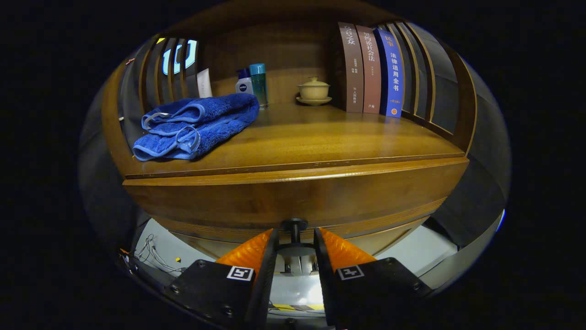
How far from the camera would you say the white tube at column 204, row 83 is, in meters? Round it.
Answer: 0.26
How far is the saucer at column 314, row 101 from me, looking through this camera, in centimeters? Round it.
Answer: 31
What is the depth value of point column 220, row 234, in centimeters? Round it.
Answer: 14
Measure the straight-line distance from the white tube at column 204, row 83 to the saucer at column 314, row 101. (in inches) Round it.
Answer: 11
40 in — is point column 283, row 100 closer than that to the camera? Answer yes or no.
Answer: yes
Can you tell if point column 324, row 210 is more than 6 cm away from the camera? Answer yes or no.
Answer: yes
